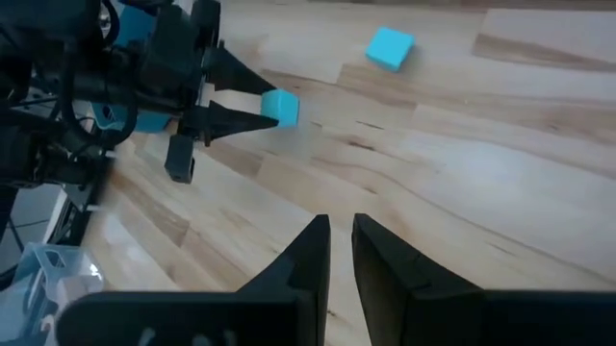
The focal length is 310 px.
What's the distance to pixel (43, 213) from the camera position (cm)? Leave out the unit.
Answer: 88.2
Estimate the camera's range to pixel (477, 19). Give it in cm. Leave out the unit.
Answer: 25.5
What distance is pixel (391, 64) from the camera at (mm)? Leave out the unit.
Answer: 278
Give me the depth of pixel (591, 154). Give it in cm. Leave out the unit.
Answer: 20.1
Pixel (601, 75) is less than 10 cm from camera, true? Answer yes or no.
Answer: no
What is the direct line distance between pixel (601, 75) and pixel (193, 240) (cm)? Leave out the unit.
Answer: 42.9
